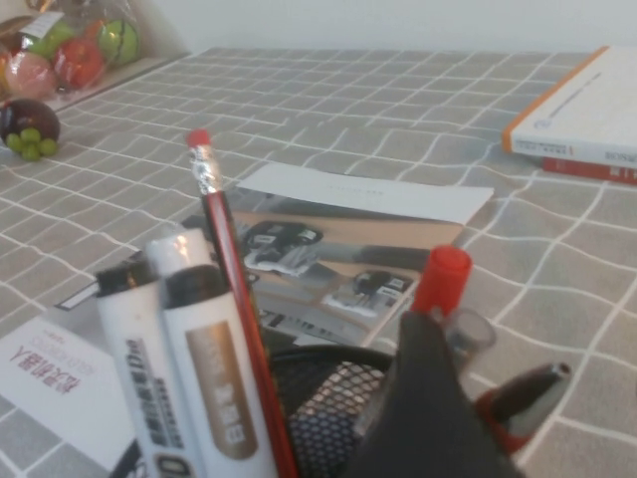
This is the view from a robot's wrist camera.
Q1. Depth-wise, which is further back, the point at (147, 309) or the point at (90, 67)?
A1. The point at (90, 67)

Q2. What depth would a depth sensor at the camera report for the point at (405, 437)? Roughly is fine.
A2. ~7 cm

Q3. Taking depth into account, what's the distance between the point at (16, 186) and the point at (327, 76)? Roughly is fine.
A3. ~38 cm

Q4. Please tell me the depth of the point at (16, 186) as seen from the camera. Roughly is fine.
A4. ~63 cm

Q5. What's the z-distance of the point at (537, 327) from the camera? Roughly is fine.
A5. ~30 cm

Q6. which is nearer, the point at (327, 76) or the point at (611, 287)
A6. The point at (611, 287)

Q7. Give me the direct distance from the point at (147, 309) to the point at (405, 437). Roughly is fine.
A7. ~9 cm

